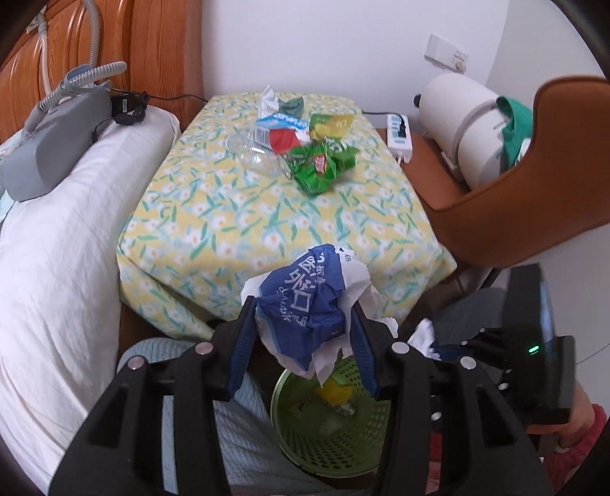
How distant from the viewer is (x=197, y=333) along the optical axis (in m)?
0.29

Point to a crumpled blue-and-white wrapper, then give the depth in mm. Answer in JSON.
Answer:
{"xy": [307, 309], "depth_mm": 106}

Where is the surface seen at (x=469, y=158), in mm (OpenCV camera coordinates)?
(326, -175, 344)

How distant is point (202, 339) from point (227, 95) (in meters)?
0.57

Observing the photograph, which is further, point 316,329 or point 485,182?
point 485,182

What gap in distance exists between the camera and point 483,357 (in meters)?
0.15

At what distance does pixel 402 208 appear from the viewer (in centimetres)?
29.3

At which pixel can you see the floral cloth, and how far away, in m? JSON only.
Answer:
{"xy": [229, 213], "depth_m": 0.252}

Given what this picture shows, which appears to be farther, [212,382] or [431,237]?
[431,237]

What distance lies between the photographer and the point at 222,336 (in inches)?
3.37

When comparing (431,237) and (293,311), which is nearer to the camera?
(293,311)

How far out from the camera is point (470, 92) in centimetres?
32.6

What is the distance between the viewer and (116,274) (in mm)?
213

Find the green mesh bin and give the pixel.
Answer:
[294,431]

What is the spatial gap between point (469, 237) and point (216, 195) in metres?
0.41

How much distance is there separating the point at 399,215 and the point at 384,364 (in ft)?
0.82

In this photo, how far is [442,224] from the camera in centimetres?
37.7

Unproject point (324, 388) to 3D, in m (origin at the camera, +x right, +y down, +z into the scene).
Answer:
(0.061, 0.361, 0.529)

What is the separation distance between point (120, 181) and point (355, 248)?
0.31m

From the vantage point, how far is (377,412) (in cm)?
42.5
